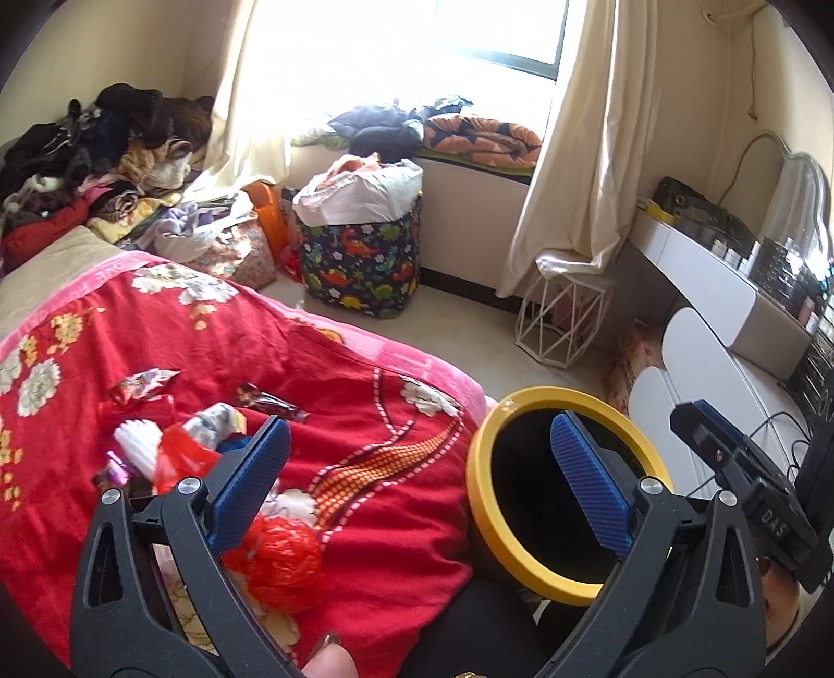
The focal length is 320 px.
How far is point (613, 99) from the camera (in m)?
0.758
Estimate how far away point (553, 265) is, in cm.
112.3
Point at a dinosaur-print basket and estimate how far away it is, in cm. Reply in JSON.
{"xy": [360, 267], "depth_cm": 120.6}
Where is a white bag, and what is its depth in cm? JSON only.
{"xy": [380, 196], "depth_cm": 106.9}
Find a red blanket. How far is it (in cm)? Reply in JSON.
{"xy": [380, 446], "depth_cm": 29.5}
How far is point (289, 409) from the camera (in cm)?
31.3
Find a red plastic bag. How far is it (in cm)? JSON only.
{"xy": [279, 554], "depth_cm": 15.0}
